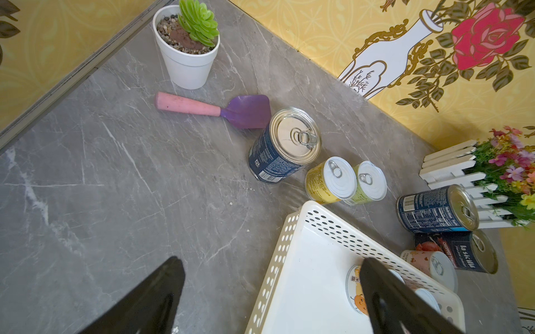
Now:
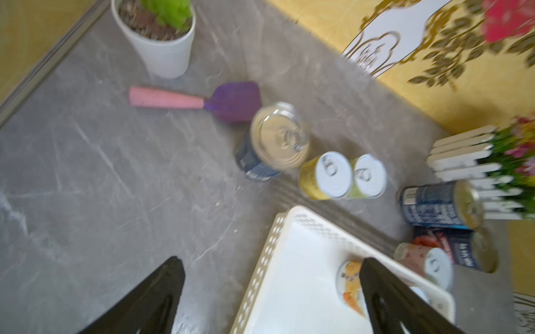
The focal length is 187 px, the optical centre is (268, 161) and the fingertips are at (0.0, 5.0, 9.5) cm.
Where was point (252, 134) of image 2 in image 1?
[270, 131]
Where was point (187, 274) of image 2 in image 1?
[197, 273]
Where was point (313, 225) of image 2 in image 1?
[324, 223]
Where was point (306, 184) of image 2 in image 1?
[314, 187]
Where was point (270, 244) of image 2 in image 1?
[283, 242]
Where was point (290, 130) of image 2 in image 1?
[302, 131]
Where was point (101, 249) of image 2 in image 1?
[118, 242]
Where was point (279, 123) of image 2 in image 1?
[292, 125]
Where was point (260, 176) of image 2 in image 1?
[272, 176]
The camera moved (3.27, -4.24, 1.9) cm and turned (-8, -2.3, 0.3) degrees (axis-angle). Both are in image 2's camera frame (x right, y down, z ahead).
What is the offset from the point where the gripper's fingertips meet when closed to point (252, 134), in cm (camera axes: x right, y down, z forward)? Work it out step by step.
In image 1: (270, 131)
Lens distortion: small
With the camera's turn undone = (270, 131) rotated by (8, 2.3, -0.3) degrees = (277, 103)
Shift in y = 103 - 134 = -31 px
Pixels from centre = 103 - 161 = -58 px
Depth = (focal length * move down - pixels from centre * move ahead) / shift = (187 * (-4.24) - (-58) * 1.9) / (-31) = (-792.88 - (-110.2)) / (-31) = -682.68 / (-31) = 22.0 cm
Right of the camera = (x - centre x) * depth / focal length = (252 - 268) * 22.0 / 187 = -1.9 cm
Down from the camera = (y - centre y) * depth / focal length = (134 - 161) * 22.0 / 187 = -3.2 cm
Offset = (right, down, depth) - fingertips = (-1.9, -3.2, 22.0) - (0.0, 5.0, 9.5) = (-1.9, -8.2, 12.5) cm
Between the fingers? no
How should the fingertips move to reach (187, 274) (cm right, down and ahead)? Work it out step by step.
In image 1: (197, 273)
Lens distortion: small
With the camera's turn undone = (197, 273) rotated by (8, 2.3, -0.3) degrees = (210, 239)
Shift in y = 239 - 274 = -35 px
Pixels from centre = 239 - 161 = 78 px
Depth = (focal length * move down - pixels from centre * move ahead) / shift = (187 * (-4.24) - 78 * 1.9) / (-35) = (-792.88 - 148.2) / (-35) = -941.08 / (-35) = 26.9 cm
Right of the camera: about -11.7 cm
Down from the camera: about 15.2 cm
Offset = (right, down, depth) - fingertips = (-11.7, 15.2, 26.9) - (0.0, 5.0, 9.5) = (-11.7, 10.2, 17.4) cm
Between the fingers? no
